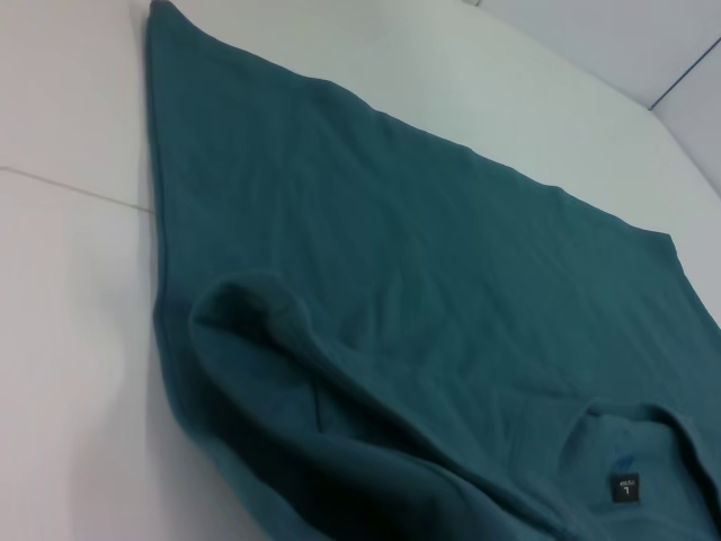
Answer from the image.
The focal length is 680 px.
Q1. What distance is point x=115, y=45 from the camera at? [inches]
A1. 15.0 in.

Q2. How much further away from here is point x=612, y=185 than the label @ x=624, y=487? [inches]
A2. 13.7 in.

